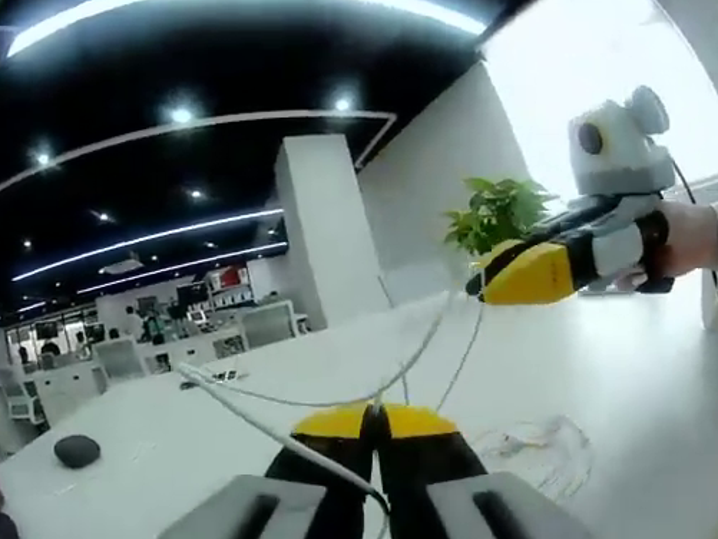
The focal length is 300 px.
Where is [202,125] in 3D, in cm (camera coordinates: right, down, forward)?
(-143.1, -129.3, 227.3)

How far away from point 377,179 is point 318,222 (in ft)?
4.423

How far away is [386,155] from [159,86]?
263.4cm

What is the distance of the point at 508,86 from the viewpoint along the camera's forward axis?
187.1 cm

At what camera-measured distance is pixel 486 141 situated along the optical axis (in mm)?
2222

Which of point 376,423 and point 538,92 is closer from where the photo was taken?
point 376,423

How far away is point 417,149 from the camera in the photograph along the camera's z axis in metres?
2.989

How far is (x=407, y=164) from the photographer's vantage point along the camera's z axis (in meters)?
3.165

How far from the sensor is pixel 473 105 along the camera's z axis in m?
2.228

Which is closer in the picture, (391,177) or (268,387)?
(268,387)

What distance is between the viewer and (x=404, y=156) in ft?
10.486

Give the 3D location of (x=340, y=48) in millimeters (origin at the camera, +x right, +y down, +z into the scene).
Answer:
(-165, -1787, 1982)

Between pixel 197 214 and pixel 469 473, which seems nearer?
pixel 469 473

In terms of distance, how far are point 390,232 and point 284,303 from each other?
1967mm

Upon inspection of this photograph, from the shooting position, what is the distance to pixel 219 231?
15.824 ft

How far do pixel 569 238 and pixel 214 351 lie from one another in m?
2.262

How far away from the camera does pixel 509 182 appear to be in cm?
79.1
